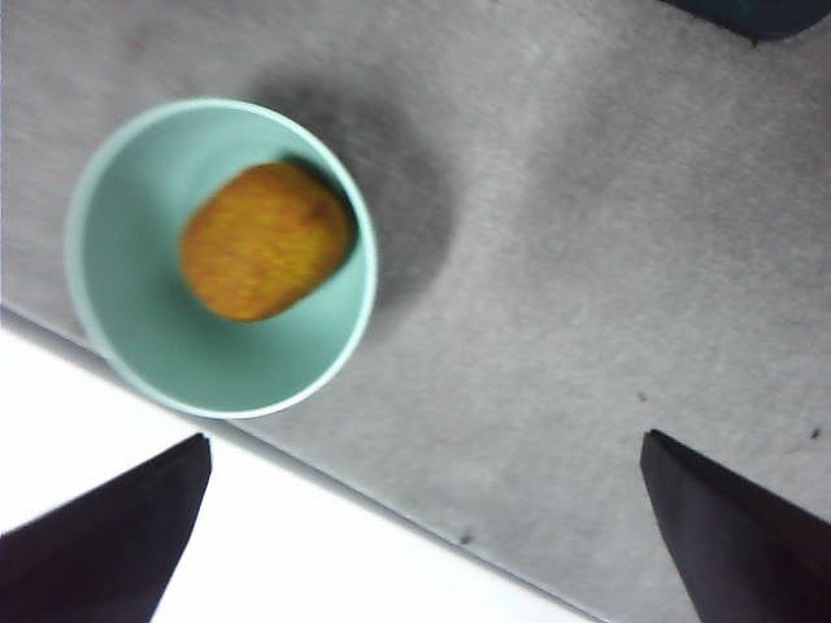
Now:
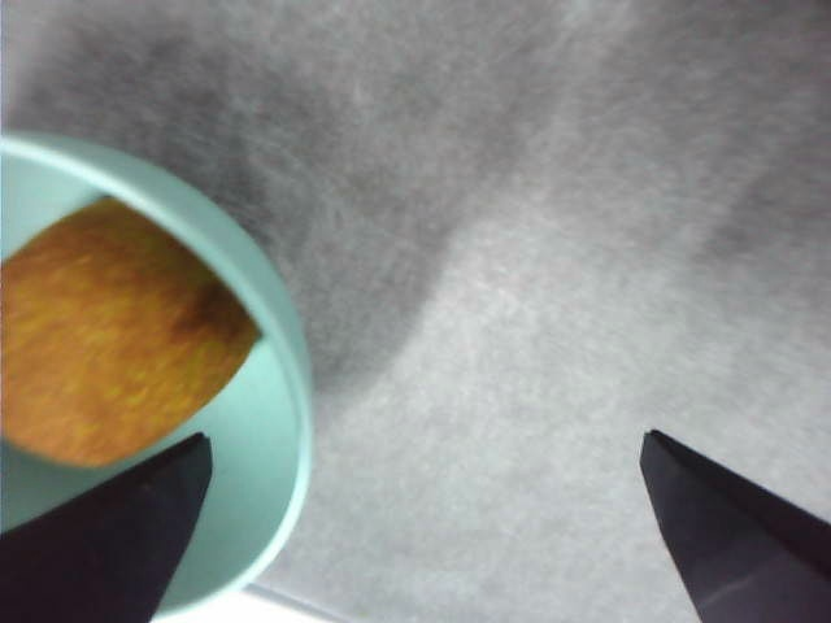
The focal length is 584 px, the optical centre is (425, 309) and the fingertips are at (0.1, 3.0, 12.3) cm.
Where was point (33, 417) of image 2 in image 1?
[220, 274]
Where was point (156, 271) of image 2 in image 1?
[297, 187]
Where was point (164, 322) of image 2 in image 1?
[299, 212]
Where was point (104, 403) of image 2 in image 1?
[261, 263]
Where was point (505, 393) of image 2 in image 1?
[509, 305]
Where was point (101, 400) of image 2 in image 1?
[260, 261]
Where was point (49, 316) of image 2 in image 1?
[240, 208]
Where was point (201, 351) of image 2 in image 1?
[317, 233]
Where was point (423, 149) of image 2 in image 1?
[449, 138]
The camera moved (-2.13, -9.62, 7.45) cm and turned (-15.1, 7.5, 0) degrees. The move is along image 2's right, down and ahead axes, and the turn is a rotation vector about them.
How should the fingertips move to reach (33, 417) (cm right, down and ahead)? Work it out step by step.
Same point in image 1: (220, 274)
Lens distortion: small
With the camera's turn undone = (220, 274) rotated by (15.1, -7.5, 0) degrees = (115, 106)
Disparity in y = 106 − 417 = -311 px
Pixels from centre = 106 − 309 = -203 px
Depth = (focal length × move down − pixels from centre × move ahead) / disparity = (584 × (-9.62) − (-203) × 7.45) / (-311) = (-5618.08 − (-1512.35)) / (-311) = -4105.73 / (-311) = 13.2 cm
Right of the camera = (x − centre x) × depth / focal length = (33 − 425) × 13.2 / 584 = -8.9 cm
Down from the camera = (y − centre y) × depth / focal length = (417 − 309) × 13.2 / 584 = 2.4 cm
From the fingertips = (right, down, depth) − fingertips = (-8.9, 2.4, 13.2) − (0.1, 3.0, 12.3) = (-9.0, -0.6, 0.9) cm
If I closed now, would that point be between the fingertips? no
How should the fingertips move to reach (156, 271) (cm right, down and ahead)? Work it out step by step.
Same point in image 1: (297, 187)
Lens distortion: small
With the camera's turn undone = (297, 187) rotated by (15.1, -7.5, 0) degrees = (196, 3)
Disparity in y = 3 − 271 = -268 px
Pixels from centre = 3 − 309 = -306 px
Depth = (focal length × move down − pixels from centre × move ahead) / disparity = (584 × (-9.62) − (-306) × 7.45) / (-268) = (-5618.08 − (-2279.7)) / (-268) = -3338.38 / (-268) = 12.5 cm
Right of the camera = (x − centre x) × depth / focal length = (156 − 425) × 12.5 / 584 = -5.8 cm
Down from the camera = (y − centre y) × depth / focal length = (271 − 309) × 12.5 / 584 = -0.8 cm
From the fingertips = (right, down, depth) − fingertips = (-5.8, -0.8, 12.5) − (0.1, 3.0, 12.3) = (-5.9, -3.8, 0.2) cm
If I closed now, would that point be between the fingertips? no
